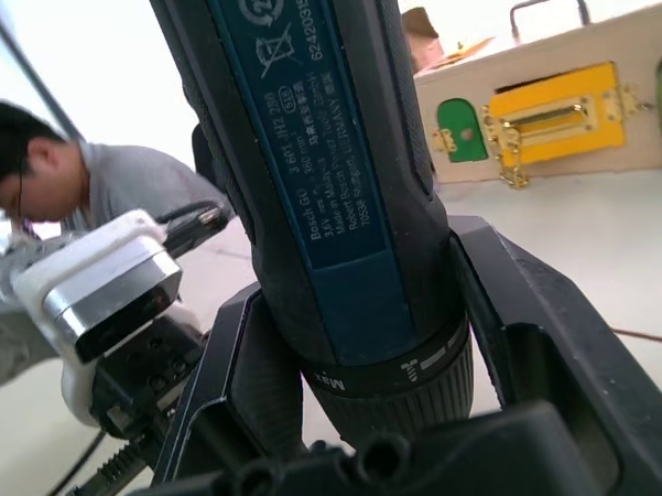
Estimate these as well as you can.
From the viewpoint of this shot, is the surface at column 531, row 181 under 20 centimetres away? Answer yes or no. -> no
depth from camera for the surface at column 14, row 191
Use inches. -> approximately 32.6 inches
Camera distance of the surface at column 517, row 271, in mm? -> approximately 64 millimetres
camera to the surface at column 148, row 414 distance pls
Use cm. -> approximately 15.4 centimetres
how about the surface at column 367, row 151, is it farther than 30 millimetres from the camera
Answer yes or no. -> yes
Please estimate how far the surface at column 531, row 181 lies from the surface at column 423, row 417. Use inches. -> approximately 16.0 inches
